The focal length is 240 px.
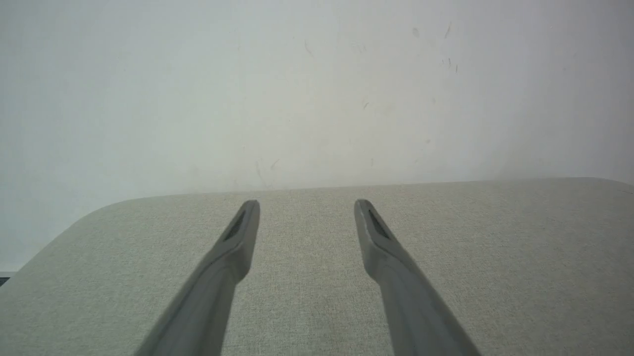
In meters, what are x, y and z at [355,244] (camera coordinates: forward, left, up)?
(0.285, -0.046, -0.087)

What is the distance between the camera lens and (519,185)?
44.3 centimetres

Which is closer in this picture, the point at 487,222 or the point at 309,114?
the point at 487,222

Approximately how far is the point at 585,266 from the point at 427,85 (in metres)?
0.382

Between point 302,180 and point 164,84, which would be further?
point 302,180

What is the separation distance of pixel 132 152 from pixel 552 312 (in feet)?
2.293

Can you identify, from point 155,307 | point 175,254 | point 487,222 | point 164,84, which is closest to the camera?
point 155,307

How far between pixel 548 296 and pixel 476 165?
440 millimetres

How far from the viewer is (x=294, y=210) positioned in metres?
0.360

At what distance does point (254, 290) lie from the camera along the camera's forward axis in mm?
230

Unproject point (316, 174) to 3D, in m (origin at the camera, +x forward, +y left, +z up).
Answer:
(0.576, -0.002, -0.011)

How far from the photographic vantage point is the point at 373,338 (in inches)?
7.42

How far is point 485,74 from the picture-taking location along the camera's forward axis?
49.7 cm

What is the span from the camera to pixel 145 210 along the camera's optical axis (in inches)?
15.16

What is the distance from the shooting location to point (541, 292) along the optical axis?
0.220 m

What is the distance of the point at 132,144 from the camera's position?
0.509 m

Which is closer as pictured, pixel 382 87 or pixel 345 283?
pixel 345 283

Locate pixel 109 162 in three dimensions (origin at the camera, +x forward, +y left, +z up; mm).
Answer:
(523, 451, 16)

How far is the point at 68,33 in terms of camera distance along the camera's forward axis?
0.407 meters

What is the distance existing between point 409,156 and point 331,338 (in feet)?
1.526

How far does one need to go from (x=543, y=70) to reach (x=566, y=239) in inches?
15.97

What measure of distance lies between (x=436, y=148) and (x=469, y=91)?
13.6 cm

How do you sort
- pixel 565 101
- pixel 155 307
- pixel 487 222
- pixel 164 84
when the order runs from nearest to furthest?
1. pixel 155 307
2. pixel 487 222
3. pixel 164 84
4. pixel 565 101
